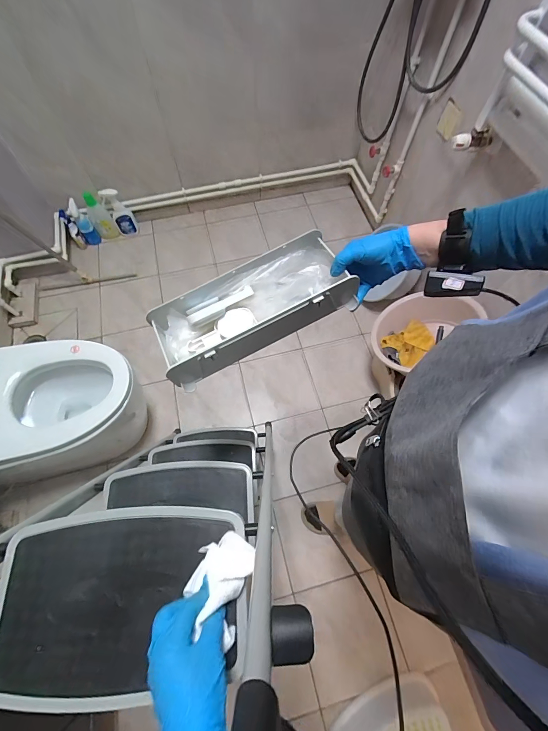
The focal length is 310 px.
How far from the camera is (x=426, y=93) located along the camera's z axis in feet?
3.411

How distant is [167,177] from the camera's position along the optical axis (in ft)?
4.774

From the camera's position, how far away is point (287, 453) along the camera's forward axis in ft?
4.173

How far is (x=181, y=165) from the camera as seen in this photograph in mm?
1417

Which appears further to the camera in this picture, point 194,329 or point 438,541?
point 194,329

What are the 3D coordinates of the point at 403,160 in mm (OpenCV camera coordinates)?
(522, -826, 1268)

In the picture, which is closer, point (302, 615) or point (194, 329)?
point (302, 615)

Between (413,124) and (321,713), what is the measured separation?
6.605 ft

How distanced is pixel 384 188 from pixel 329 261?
1.214m

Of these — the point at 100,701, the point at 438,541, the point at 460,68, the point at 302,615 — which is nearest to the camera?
the point at 438,541

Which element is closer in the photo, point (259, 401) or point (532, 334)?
point (532, 334)

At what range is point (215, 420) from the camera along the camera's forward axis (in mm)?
1303

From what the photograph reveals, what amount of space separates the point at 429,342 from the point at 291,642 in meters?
1.136

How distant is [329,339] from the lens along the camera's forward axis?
58.81 inches

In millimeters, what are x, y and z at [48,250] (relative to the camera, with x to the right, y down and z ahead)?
(-967, -495, 1351)

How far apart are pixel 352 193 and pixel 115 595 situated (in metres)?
1.905

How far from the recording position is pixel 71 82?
1094mm

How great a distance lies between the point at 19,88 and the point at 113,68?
0.322 metres

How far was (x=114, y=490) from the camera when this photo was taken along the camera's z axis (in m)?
0.629

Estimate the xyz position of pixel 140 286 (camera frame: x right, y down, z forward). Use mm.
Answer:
(-628, -370, 1476)

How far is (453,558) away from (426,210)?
4.969ft

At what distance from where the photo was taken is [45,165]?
1.296 metres

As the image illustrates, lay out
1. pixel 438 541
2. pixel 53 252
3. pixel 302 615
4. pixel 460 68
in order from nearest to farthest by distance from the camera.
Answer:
1. pixel 438 541
2. pixel 302 615
3. pixel 460 68
4. pixel 53 252
